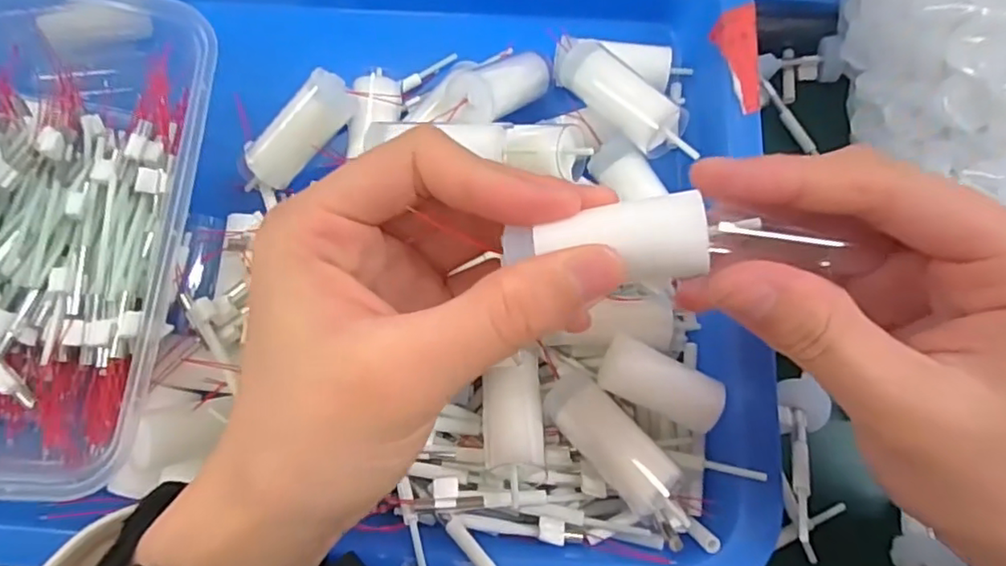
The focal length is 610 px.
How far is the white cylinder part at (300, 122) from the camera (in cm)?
23.7
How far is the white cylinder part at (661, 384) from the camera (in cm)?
21.8
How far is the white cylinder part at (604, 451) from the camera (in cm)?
20.3
